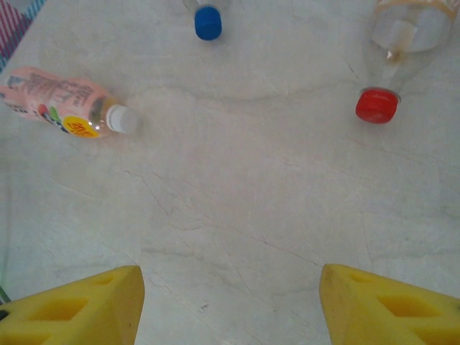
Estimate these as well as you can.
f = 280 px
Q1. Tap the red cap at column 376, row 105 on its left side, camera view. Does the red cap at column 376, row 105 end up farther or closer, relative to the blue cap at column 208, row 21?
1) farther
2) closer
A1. 1)

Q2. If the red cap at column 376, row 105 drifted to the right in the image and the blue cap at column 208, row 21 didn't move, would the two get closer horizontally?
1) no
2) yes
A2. 1)

